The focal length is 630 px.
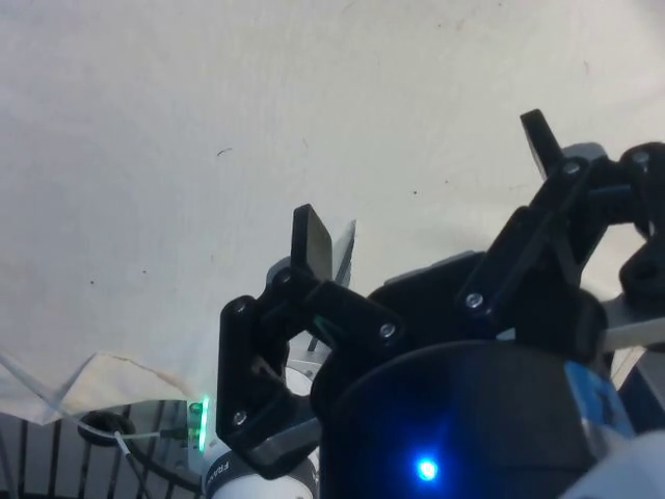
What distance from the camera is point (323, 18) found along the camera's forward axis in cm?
54.2

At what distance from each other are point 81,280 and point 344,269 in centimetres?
28.4

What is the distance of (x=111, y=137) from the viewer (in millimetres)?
593

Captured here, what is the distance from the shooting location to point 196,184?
627 mm

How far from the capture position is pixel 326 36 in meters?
0.55

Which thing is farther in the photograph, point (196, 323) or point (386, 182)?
point (196, 323)

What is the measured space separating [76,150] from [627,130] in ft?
1.74

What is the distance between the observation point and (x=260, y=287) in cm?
70.4

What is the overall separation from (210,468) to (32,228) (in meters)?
0.32

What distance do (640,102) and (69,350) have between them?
667 mm

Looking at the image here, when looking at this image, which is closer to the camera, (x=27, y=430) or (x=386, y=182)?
(x=386, y=182)

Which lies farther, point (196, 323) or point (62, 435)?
point (62, 435)

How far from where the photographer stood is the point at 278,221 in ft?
2.16

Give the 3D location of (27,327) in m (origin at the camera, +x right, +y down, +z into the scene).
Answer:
(-0.346, 0.076, 0.720)

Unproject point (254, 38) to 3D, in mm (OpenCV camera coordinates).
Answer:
(-69, -191, 549)

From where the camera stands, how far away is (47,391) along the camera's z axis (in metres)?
0.77

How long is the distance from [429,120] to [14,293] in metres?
0.48

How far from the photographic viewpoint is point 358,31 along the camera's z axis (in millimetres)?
551

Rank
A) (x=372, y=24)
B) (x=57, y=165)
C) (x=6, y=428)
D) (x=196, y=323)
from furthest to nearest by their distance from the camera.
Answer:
(x=6, y=428) > (x=196, y=323) > (x=57, y=165) > (x=372, y=24)

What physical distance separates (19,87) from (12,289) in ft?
0.77

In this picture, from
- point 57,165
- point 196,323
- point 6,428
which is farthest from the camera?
point 6,428

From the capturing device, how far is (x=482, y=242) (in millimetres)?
691

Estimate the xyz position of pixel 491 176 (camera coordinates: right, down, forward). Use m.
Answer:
(0.160, -0.086, 0.644)
